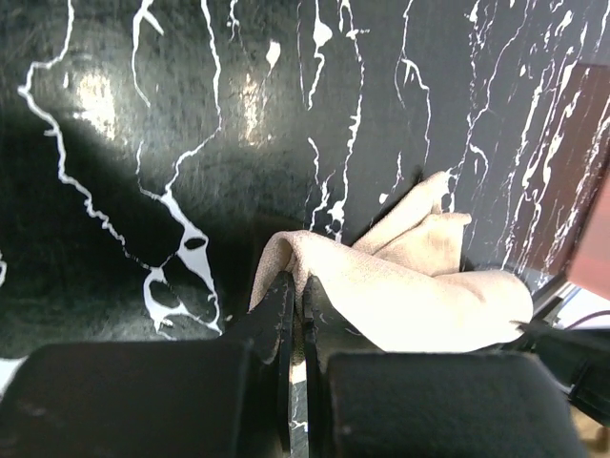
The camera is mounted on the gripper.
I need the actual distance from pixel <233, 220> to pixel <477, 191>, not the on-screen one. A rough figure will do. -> 19 cm
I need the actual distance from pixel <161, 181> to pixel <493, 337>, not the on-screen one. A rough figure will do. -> 24 cm
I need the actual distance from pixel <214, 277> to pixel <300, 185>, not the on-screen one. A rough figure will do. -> 5 cm
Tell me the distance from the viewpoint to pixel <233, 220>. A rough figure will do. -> 13 cm
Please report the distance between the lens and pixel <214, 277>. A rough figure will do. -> 13 cm
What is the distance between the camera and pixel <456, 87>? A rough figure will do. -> 19 cm
